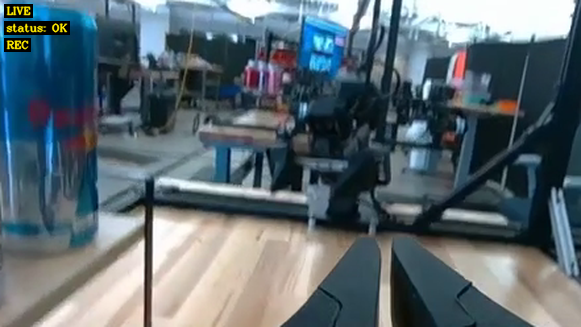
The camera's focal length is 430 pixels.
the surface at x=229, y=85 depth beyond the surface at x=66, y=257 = 4.68 metres.
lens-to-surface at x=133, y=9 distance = 5.05 metres.
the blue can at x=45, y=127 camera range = 0.24 metres.
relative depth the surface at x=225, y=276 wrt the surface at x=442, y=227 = -0.21 metres.
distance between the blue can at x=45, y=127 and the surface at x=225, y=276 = 0.37 metres.
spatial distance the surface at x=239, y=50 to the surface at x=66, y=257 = 4.78 metres.
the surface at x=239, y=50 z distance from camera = 4.84 metres.
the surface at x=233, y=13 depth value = 4.82 metres.
